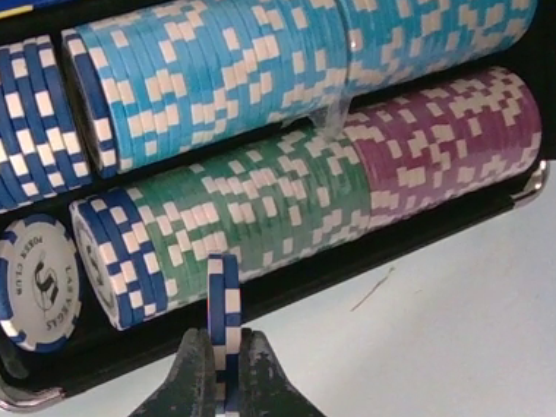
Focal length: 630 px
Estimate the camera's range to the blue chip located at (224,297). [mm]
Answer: 136
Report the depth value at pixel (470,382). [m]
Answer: 0.300
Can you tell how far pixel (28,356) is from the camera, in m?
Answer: 0.168
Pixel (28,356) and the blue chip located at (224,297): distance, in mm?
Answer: 69
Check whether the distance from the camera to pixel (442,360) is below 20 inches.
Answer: yes
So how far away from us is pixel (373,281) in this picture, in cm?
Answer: 26.1
